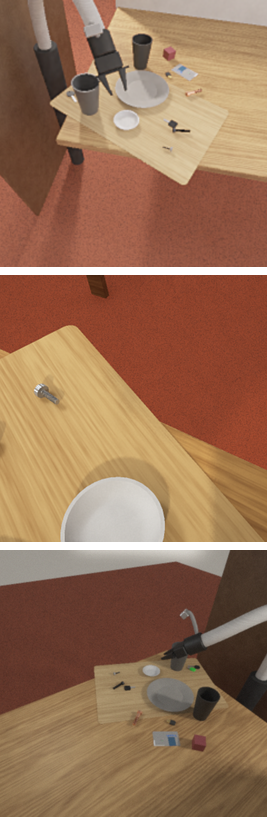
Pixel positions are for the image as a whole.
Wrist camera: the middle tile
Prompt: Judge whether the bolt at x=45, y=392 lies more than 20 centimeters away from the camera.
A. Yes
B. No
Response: A.

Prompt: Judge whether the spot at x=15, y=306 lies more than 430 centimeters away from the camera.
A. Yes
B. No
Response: B.

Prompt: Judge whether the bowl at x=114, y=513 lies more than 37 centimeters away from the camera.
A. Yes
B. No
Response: B.

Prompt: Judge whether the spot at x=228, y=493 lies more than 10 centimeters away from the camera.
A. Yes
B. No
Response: A.

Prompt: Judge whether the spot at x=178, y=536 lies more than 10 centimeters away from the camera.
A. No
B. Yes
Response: B.

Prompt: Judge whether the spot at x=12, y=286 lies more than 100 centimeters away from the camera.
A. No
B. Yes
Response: B.

